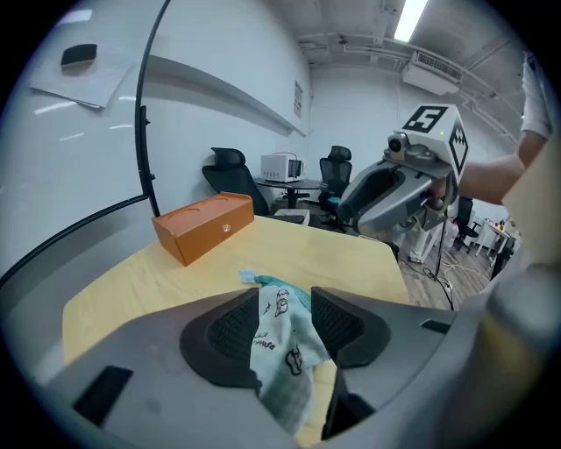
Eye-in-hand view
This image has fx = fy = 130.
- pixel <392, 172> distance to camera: 139 millimeters
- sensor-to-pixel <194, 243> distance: 239 millimeters
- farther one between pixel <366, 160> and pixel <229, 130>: Pixel <366, 160>
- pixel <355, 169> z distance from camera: 2282 millimeters
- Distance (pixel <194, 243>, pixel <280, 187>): 890 millimeters
